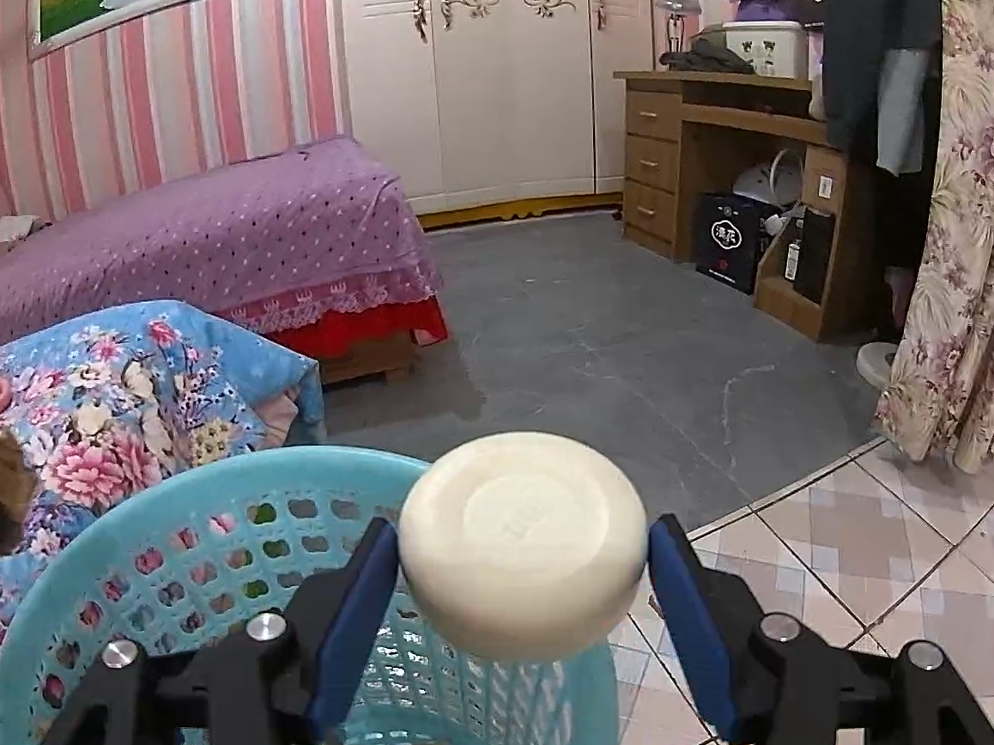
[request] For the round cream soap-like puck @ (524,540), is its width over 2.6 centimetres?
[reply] yes
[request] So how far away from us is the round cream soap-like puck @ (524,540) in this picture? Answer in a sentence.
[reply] The range from the camera to the round cream soap-like puck @ (524,540) is 113 millimetres.
